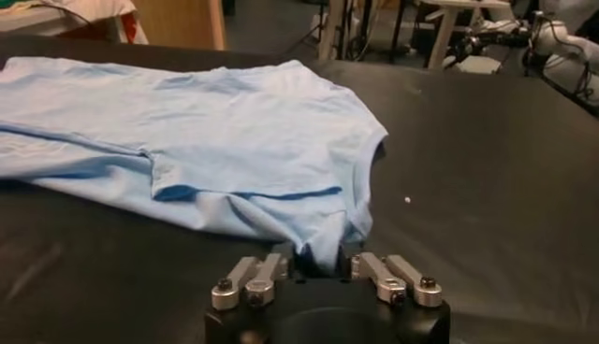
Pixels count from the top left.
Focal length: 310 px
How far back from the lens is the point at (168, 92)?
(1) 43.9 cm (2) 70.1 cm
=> 1
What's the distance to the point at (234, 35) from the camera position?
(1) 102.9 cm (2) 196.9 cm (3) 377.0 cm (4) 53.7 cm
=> 3
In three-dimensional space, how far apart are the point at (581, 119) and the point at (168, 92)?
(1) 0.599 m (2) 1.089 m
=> 1
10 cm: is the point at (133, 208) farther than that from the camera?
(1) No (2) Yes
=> 2
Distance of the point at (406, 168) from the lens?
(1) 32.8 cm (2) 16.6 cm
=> 1
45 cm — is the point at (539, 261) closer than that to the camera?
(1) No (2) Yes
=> 2
